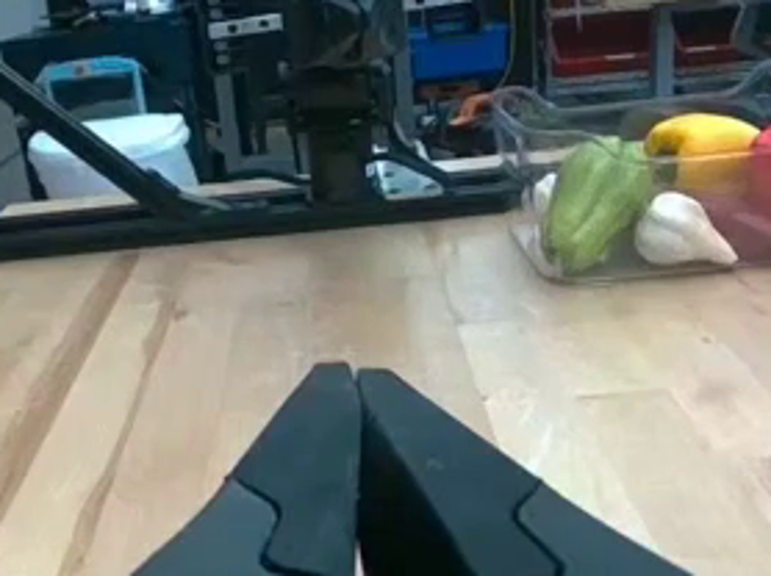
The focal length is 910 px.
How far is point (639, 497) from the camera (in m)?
0.382
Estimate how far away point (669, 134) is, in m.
0.666
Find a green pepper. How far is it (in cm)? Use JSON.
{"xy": [600, 198], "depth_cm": 59.3}
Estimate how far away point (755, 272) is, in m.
0.584
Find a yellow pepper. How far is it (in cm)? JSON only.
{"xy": [694, 137], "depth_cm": 64.7}
